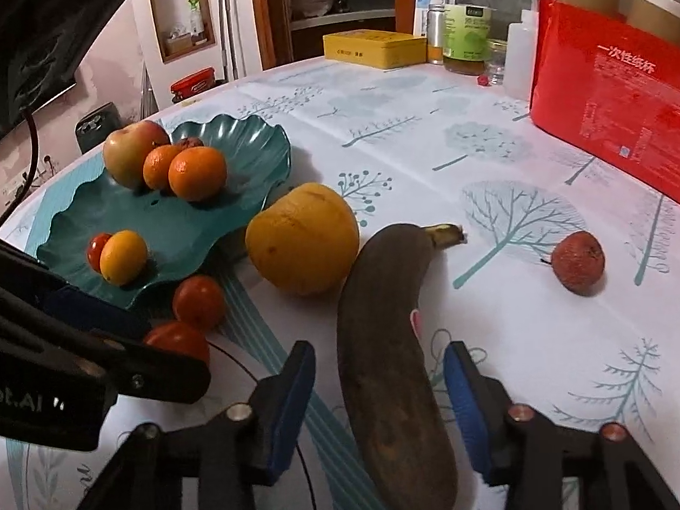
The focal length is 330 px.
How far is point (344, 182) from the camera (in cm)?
23.7
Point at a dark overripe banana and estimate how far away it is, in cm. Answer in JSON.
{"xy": [389, 323], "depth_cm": 12.1}
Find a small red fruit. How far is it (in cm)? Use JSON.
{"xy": [578, 262], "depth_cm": 15.1}
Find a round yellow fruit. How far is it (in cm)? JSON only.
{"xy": [302, 240], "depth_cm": 13.5}
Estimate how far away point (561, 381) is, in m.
0.130
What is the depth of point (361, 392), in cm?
10.6
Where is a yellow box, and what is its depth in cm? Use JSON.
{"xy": [375, 49], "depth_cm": 44.8}
